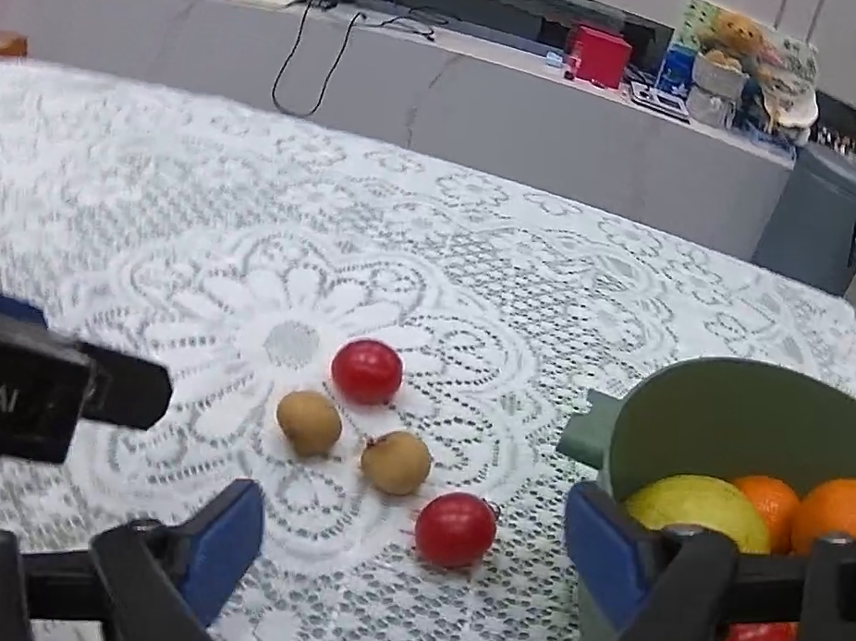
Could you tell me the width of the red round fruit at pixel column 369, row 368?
about 3.3 cm

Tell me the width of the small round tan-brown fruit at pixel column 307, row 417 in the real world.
about 2.3 cm

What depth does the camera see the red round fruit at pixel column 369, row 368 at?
about 31.5 cm

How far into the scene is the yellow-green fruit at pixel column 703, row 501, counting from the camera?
about 22.7 cm

